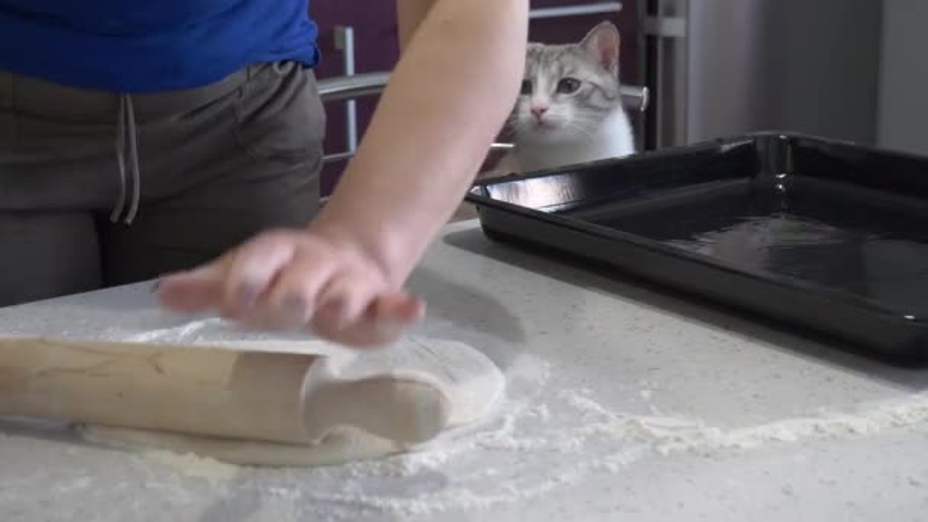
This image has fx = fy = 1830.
Prompt: Find the distance between the pizza dough @ (344, 441) and the camera. (in m)
Response: 0.91 meters.

